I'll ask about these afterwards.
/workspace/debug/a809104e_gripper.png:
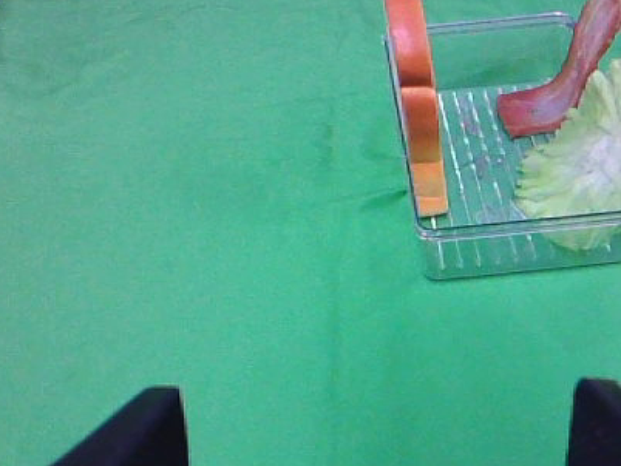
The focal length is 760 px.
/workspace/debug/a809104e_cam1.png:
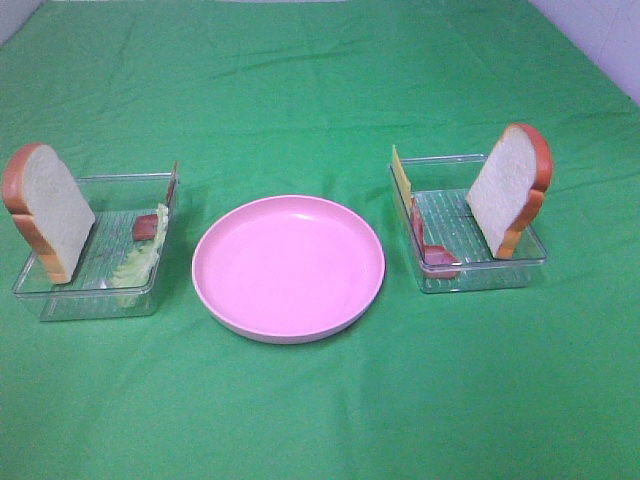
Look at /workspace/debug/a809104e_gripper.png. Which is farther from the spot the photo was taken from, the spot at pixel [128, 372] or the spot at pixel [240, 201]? The spot at pixel [240, 201].
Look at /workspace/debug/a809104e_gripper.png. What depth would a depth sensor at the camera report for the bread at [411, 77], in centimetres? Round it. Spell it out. Forty centimetres.
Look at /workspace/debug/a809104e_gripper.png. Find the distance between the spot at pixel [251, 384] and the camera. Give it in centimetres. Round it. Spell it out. Forty-one centimetres.
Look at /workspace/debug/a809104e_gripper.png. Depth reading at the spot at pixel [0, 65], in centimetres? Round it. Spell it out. Sixty-one centimetres.
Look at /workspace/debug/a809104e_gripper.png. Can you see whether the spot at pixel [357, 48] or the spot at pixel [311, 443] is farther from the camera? The spot at pixel [357, 48].
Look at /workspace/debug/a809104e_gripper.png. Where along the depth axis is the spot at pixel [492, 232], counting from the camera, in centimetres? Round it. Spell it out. Forty centimetres.
